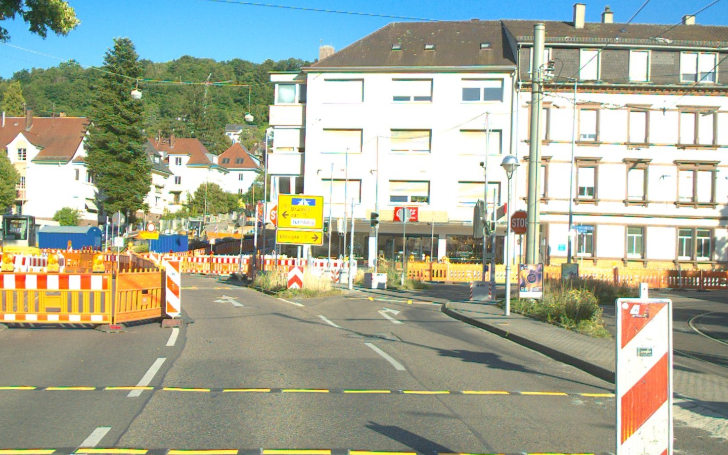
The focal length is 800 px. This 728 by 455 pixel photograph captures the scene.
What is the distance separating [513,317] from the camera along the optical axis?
18.6 metres

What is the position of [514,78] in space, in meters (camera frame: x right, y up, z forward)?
(8.98, 8.49, 48.44)

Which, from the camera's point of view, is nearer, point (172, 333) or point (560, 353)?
point (560, 353)

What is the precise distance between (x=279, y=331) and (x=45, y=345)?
4524mm

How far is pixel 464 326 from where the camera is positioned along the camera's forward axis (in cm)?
1731

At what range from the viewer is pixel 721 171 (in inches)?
1918

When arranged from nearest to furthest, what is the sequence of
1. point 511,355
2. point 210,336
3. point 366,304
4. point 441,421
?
point 441,421 → point 511,355 → point 210,336 → point 366,304

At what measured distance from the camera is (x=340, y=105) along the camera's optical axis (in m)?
49.7

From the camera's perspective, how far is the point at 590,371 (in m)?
11.1

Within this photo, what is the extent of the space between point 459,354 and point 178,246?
4732cm

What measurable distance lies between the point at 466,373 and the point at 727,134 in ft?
144

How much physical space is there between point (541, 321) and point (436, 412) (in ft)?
34.6

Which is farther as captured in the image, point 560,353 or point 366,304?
point 366,304

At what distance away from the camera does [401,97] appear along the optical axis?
163 ft

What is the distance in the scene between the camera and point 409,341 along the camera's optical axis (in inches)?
552

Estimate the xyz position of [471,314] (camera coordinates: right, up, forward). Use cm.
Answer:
(262, -202, 1967)

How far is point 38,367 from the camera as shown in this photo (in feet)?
33.5

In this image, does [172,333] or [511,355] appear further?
[172,333]

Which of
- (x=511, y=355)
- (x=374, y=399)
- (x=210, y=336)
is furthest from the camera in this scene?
(x=210, y=336)

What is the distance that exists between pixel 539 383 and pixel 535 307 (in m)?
10.3

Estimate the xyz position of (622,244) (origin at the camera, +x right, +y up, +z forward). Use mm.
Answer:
(15402, -948, 48360)

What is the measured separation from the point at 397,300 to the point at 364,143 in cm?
2491

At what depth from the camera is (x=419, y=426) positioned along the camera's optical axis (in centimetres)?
706
